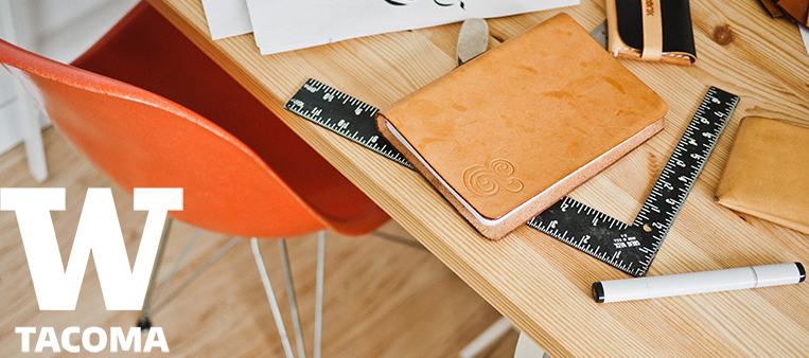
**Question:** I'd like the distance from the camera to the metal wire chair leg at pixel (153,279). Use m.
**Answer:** 0.971 metres

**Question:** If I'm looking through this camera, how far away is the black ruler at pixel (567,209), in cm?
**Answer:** 53.6 centimetres

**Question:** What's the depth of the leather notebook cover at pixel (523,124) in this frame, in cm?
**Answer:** 53.2 centimetres

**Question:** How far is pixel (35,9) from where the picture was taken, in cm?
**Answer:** 99.7 centimetres

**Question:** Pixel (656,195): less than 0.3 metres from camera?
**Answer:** No

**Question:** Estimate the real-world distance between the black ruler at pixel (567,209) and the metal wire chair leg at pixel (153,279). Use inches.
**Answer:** 25.8 inches

